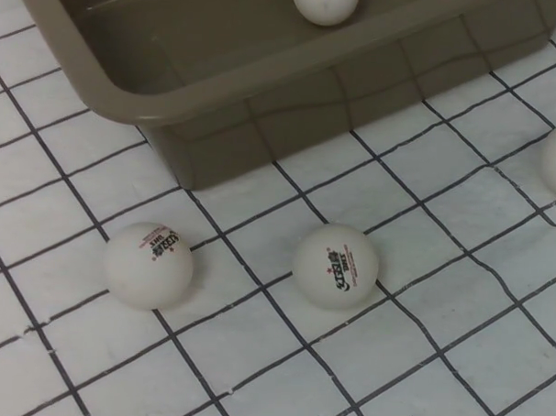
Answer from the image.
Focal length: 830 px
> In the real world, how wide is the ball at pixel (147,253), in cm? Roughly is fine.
Close to 4 centimeters.
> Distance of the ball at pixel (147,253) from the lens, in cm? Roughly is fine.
It's about 37 centimeters away.
